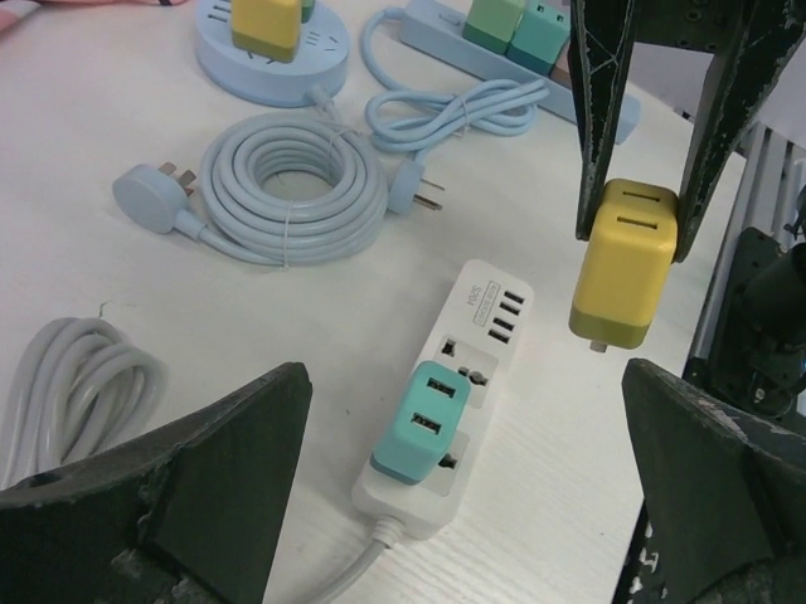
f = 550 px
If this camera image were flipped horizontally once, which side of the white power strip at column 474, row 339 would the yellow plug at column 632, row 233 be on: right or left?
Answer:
Left.
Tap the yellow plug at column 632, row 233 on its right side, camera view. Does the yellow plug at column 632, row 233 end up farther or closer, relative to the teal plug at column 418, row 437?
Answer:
Closer.
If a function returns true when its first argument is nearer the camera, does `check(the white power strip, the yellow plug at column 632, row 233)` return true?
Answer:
No.
